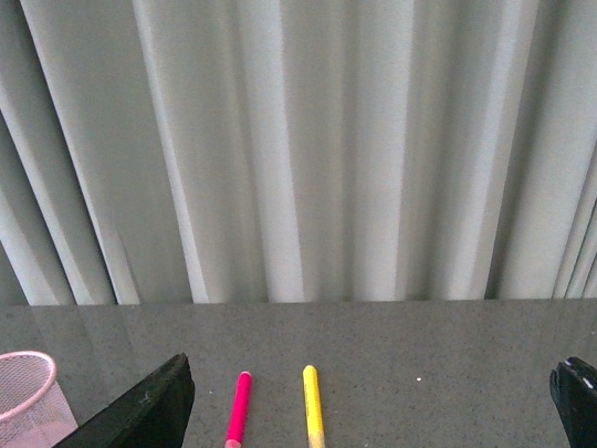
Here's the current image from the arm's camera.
need to line up on the pink pen at (x=234, y=436), how much each way
Measure in centimetres. No need to be exact. Write numbers in words. -> Left ten centimetres, down twenty-nine centimetres
Along the approach axis only, how far from the fingertips to the pink pen at (x=234, y=436), in centimetres? No need to be exact. Write numbers in words. -> Twenty-one centimetres
